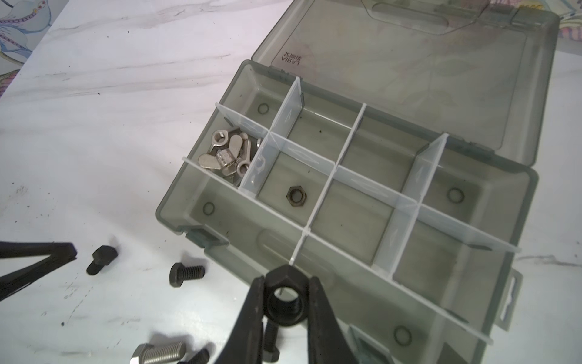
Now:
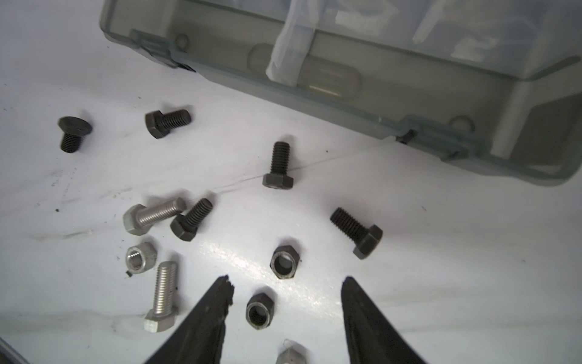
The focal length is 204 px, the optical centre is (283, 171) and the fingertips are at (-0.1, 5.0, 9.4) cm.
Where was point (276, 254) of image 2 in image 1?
out of view
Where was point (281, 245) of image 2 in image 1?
out of view
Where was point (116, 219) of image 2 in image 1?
[118, 347]
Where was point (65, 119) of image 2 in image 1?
[99, 251]
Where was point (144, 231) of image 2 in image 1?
out of view
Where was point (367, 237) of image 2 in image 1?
out of view
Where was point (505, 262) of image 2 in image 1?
out of view
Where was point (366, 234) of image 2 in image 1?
out of view
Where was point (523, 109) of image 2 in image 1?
[439, 343]
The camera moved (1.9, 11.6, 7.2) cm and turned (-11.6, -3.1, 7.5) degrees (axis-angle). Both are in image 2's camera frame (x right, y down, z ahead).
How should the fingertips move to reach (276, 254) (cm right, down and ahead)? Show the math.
In image 1: out of view, so can't triangulate
Depth ≈ 15.7 cm
Right of the camera ≈ -0.5 cm
Down from the camera ≈ 6.0 cm
From the fingertips = (right, down, depth) - fingertips = (-0.5, 6.0, 15.7) - (-0.1, 5.0, 9.4) = (-0.4, 1.0, 6.3) cm
Is that point where the fingertips would close? no
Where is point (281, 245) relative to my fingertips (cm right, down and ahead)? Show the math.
In image 1: out of view, so can't triangulate
Depth ≈ 16.8 cm
Right of the camera ≈ -0.1 cm
Down from the camera ≈ 5.7 cm
From the fingertips = (right, down, depth) - fingertips = (-0.1, 5.7, 16.8) - (-0.1, 5.0, 9.4) = (0.0, 0.7, 7.4) cm
Is that point where the fingertips would close? no
